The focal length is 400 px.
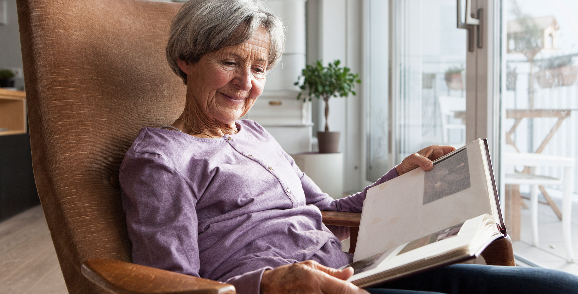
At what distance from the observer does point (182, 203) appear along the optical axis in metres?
0.74

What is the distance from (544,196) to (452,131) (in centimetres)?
60

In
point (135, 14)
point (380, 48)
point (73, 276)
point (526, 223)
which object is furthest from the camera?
point (380, 48)

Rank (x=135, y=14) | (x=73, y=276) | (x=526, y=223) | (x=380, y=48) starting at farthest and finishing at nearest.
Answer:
(x=380, y=48)
(x=526, y=223)
(x=135, y=14)
(x=73, y=276)

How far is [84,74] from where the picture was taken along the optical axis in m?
0.89

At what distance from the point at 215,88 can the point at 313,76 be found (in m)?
2.06

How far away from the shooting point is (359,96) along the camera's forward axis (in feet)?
11.4

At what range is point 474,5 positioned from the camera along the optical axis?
1642 mm

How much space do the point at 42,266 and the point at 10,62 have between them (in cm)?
292

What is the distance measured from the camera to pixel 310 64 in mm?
3769

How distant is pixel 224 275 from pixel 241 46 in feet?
1.64

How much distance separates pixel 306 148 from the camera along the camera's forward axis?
10.6ft

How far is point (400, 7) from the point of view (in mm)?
2569

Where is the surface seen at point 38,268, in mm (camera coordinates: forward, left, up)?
(2043, 1288, -626)

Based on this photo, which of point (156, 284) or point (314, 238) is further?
point (314, 238)

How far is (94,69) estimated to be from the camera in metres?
0.91

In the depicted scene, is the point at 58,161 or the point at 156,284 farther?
the point at 58,161

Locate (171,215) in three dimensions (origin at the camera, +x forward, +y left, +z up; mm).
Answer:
(730, 216, -125)

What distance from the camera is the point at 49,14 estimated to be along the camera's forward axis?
33.5 inches

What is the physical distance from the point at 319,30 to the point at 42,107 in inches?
125

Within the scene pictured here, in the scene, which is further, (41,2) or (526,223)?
(526,223)

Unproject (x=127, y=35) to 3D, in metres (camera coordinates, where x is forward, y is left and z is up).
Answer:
(1.02, 0.42, 0.29)

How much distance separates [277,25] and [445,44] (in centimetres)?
136
